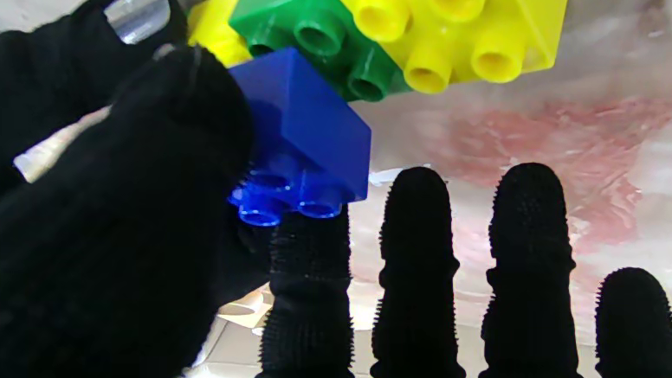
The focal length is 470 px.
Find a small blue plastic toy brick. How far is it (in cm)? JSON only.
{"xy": [309, 163], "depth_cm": 10.2}
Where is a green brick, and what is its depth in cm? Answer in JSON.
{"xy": [290, 14], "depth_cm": 9.9}
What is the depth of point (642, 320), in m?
0.129
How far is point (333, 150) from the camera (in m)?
0.108
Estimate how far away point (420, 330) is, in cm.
13.4
